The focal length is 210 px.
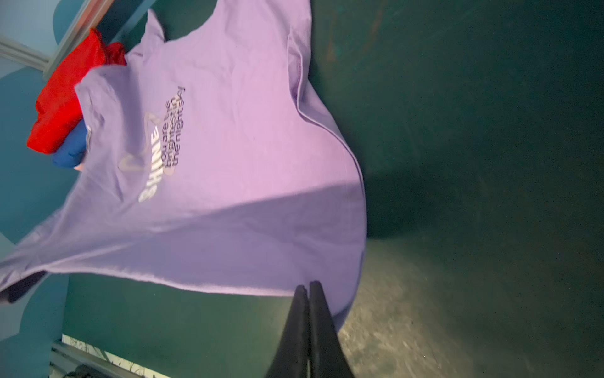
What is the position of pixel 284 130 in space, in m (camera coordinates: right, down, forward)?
(-0.020, -0.046, 0.231)

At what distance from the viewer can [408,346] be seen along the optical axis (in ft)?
0.509

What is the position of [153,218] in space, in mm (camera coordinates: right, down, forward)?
(-235, 63, 330)

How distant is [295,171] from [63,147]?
1.983ft

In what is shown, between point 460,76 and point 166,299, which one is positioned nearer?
point 460,76

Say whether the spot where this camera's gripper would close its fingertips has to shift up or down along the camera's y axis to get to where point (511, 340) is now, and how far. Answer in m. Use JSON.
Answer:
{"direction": "down", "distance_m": 0.044}

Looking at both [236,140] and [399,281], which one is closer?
[399,281]

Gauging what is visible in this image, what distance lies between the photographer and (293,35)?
0.774ft

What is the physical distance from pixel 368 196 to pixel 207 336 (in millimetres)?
254

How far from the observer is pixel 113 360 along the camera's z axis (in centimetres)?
36.5

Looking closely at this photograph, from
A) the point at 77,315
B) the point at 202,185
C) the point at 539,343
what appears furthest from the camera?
the point at 77,315

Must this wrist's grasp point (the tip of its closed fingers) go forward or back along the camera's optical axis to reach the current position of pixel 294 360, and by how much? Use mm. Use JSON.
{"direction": "back", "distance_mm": 34}

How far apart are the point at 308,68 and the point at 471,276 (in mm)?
224

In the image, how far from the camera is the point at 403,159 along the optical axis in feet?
0.571

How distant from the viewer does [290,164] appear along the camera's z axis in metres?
0.224

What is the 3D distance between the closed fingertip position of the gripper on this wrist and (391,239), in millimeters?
105

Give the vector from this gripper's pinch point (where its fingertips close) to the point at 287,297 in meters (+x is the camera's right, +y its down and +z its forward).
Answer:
(-0.015, 0.063, 0.116)

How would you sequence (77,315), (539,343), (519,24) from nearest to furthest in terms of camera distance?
(539,343)
(519,24)
(77,315)

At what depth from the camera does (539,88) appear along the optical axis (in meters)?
0.138

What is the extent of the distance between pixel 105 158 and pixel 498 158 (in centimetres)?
56.9

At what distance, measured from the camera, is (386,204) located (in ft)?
0.576

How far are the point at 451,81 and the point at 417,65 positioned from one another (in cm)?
3.1

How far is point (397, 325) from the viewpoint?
16.0 centimetres

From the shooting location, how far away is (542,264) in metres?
0.127

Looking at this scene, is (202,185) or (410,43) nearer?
(410,43)

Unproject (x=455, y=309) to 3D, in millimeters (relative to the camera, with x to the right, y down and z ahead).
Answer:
(104, 86, 144)

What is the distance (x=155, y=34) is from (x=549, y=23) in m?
0.546
